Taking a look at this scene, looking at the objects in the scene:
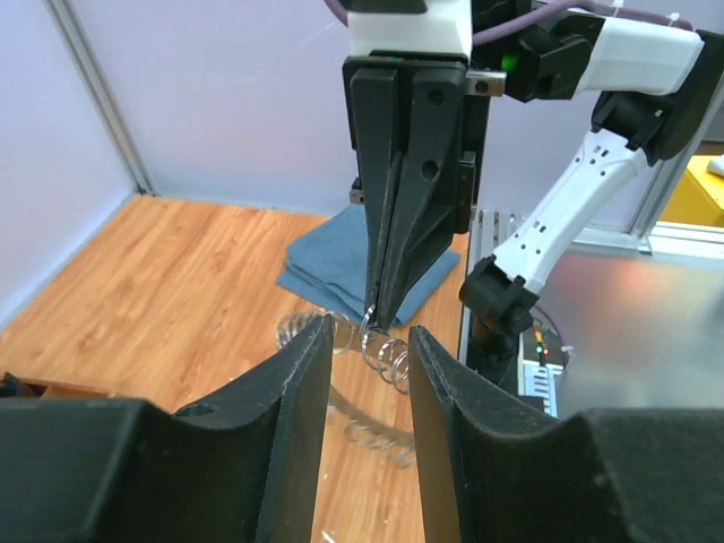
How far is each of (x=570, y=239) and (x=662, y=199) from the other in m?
0.363

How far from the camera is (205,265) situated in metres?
0.782

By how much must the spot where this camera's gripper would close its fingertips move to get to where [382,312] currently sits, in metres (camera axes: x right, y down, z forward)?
(0.008, 0.000, 0.072)

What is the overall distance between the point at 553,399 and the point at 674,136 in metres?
0.341

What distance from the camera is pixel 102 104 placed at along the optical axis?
2.781 ft

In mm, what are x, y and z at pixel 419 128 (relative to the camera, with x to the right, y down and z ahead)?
(23, -68, 206)

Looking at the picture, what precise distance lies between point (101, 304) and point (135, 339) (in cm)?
11.1

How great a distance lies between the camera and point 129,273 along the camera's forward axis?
2.540 ft

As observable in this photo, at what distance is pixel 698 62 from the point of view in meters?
0.408

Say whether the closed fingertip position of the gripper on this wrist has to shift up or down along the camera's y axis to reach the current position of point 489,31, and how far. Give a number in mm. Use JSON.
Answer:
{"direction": "up", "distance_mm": 163}

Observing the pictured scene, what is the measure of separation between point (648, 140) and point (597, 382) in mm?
317

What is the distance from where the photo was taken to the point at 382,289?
22.1cm

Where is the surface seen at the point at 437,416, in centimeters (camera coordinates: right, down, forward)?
(1.2, 2.5, 7.9)

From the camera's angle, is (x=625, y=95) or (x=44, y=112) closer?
(x=625, y=95)

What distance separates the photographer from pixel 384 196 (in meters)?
0.219

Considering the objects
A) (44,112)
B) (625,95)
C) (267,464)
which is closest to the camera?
(267,464)

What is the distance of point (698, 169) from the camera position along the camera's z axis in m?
1.126

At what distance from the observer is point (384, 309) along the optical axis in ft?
0.727

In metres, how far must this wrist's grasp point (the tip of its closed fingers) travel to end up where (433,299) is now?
0.568

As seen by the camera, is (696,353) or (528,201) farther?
(528,201)

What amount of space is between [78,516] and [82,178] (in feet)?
3.252

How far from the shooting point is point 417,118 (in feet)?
0.669

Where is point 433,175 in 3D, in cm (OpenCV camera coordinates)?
(3.1, -4.8, 21.4)

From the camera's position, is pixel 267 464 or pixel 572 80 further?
pixel 572 80

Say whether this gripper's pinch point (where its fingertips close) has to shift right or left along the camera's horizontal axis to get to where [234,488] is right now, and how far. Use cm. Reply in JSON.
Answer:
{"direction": "left", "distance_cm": 1.7}

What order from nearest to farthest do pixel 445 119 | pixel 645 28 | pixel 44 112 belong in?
pixel 445 119
pixel 645 28
pixel 44 112

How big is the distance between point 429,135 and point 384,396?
448 millimetres
